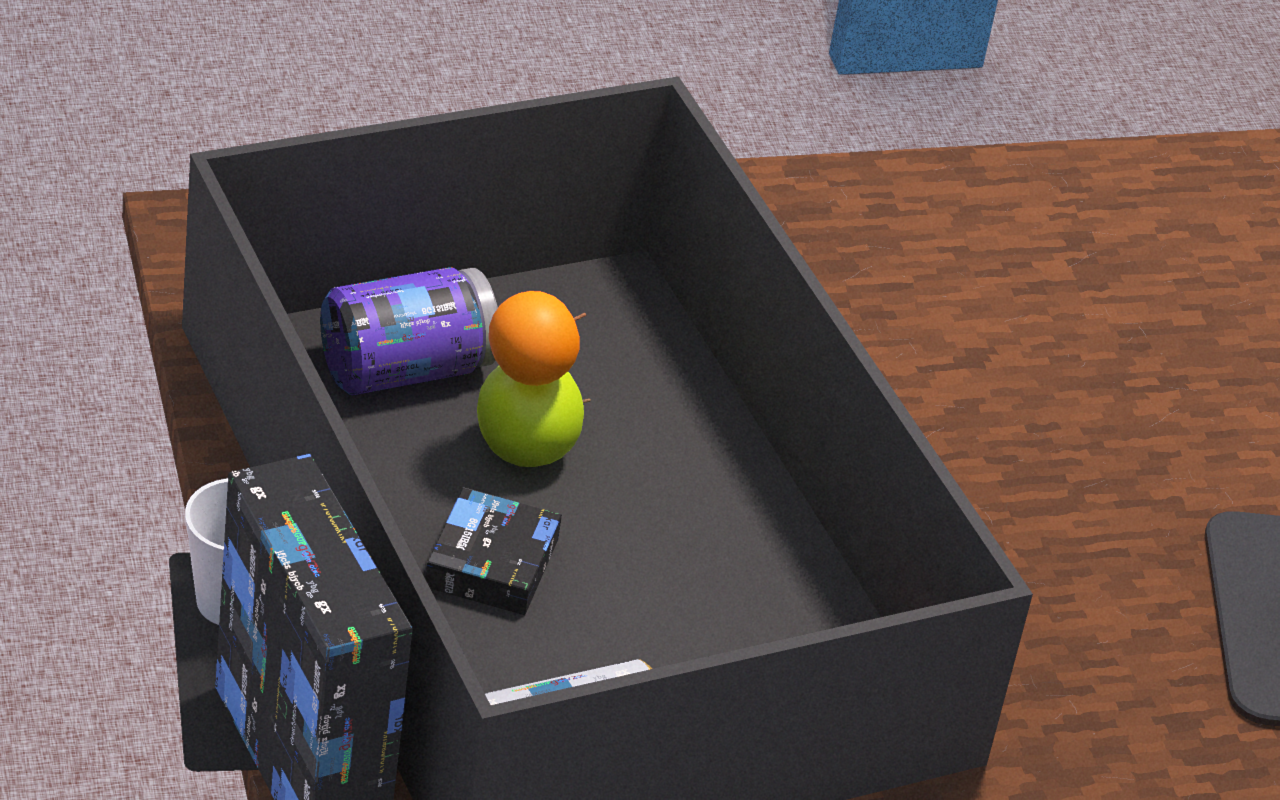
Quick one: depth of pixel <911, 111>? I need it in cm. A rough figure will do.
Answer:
It's 468 cm away.
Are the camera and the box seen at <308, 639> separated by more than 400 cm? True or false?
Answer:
false
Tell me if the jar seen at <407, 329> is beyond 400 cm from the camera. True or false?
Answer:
false
